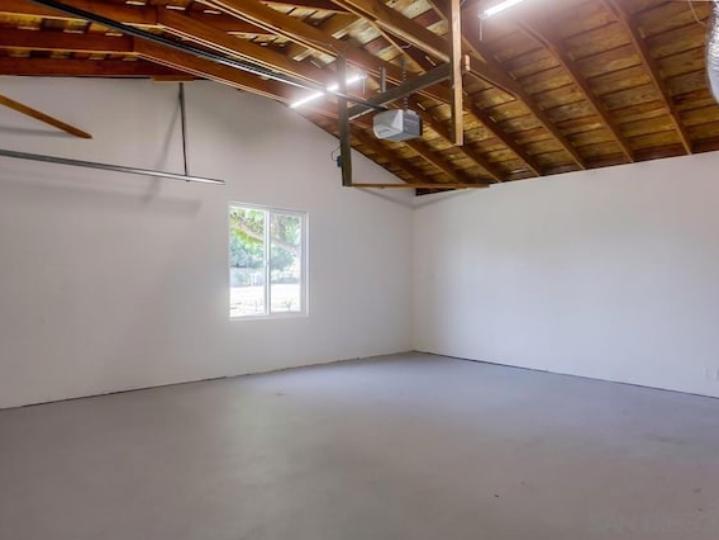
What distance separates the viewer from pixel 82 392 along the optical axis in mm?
5285

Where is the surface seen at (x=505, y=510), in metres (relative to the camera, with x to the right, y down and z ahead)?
(0.85, 1.39, 2.65)

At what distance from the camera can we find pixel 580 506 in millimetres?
2689

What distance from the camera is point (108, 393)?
5418 millimetres

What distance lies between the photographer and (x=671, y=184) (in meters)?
5.56

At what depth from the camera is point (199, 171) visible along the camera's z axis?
621 cm

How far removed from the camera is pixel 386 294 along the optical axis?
27.1 feet

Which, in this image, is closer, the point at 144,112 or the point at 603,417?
the point at 603,417

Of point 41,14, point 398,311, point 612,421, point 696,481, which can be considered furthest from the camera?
point 398,311

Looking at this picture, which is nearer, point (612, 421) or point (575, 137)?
point (612, 421)

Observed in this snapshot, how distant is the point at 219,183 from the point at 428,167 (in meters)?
3.54

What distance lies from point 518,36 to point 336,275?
14.2 ft

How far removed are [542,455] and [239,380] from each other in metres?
3.96

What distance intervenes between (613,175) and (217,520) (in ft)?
19.8

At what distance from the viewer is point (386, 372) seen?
6607 mm

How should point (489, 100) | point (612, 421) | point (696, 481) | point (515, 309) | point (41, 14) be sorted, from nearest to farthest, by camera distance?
point (696, 481) → point (41, 14) → point (612, 421) → point (489, 100) → point (515, 309)

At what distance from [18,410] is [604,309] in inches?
273

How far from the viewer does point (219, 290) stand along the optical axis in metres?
6.33

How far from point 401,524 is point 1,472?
2825 millimetres

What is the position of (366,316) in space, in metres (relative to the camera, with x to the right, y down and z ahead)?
(0.13, 0.79, 7.93)

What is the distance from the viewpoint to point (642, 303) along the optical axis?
227 inches

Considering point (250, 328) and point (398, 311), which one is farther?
point (398, 311)

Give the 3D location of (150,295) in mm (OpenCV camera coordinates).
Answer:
(-2553, 316, 5757)
